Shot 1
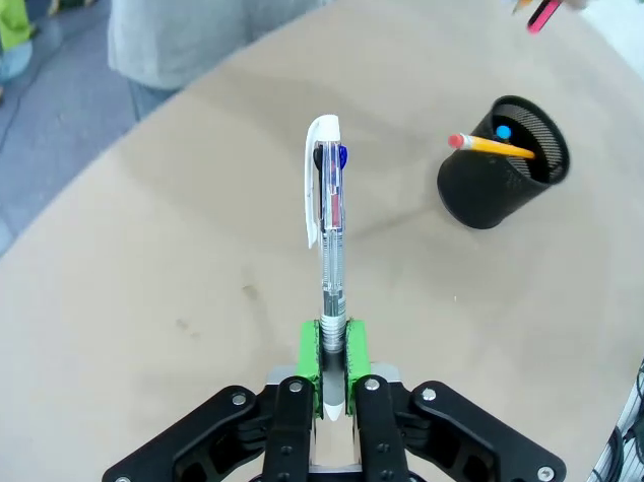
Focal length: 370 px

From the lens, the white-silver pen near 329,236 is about 12.3 cm away.
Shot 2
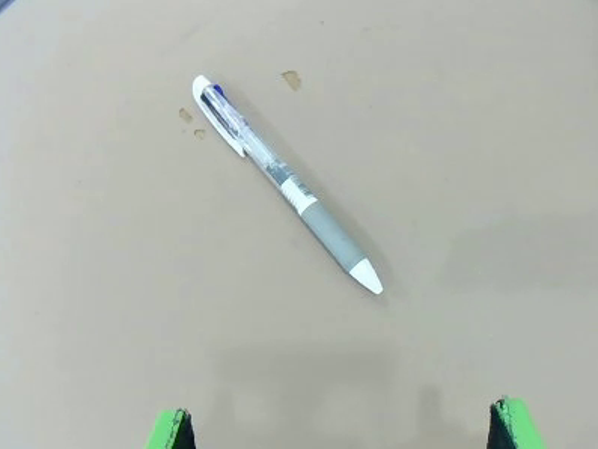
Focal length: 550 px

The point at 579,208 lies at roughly 22.9 cm from the camera.
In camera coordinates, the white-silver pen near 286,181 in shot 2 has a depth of 25.0 cm.
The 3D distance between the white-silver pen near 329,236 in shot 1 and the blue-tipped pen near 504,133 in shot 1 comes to 20.7 cm.
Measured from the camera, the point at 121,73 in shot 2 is 29.0 cm away.
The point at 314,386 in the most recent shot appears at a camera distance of 23.5 cm.
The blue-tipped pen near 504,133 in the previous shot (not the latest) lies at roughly 25.4 cm from the camera.
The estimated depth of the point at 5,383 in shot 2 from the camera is 26.6 cm.
